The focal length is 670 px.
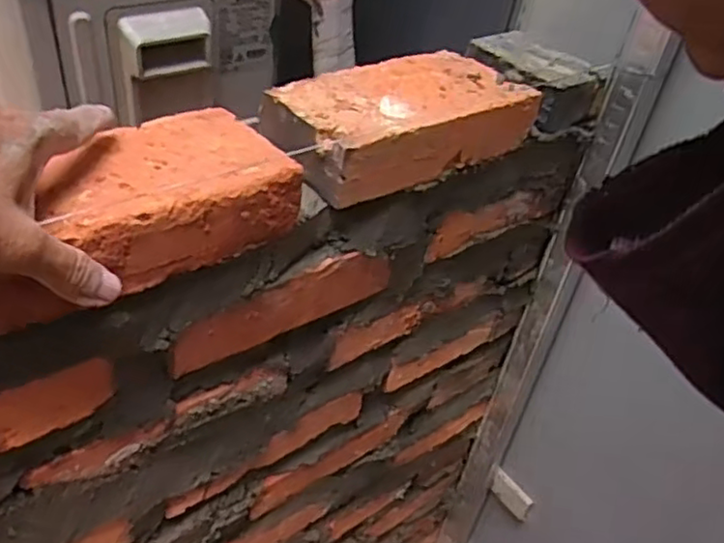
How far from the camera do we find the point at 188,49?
0.628 metres

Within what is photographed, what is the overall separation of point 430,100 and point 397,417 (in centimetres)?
33.3

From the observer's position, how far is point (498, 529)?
90.9cm

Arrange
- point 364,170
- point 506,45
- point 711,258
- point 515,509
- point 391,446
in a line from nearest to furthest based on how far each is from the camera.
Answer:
point 711,258, point 364,170, point 506,45, point 391,446, point 515,509

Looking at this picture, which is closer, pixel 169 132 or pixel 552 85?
pixel 169 132

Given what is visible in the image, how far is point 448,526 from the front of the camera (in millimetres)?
956

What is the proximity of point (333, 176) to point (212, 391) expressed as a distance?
17.4 cm

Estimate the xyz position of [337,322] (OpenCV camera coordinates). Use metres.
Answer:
(-0.019, 0.039, 0.519)

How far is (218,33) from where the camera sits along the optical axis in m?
0.655

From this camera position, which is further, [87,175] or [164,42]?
[164,42]

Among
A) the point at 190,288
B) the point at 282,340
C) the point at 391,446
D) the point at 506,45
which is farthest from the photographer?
the point at 391,446

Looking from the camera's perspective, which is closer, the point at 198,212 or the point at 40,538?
the point at 198,212

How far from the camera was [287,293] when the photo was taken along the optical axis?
0.448 metres

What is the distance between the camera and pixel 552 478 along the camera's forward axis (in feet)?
2.819

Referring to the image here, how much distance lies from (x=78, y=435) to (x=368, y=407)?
289 millimetres

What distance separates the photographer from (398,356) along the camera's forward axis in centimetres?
61.3

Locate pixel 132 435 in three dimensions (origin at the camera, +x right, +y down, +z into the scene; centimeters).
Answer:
(-15.3, 10.9, 43.9)

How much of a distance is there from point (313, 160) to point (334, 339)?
156 mm

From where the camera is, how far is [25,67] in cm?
57.9

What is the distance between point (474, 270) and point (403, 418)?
0.608 feet

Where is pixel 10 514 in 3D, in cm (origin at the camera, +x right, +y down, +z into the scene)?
(-21.6, 14.9, 40.0)

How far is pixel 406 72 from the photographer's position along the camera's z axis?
20.18 inches

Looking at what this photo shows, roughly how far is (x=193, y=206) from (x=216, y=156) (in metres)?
0.053
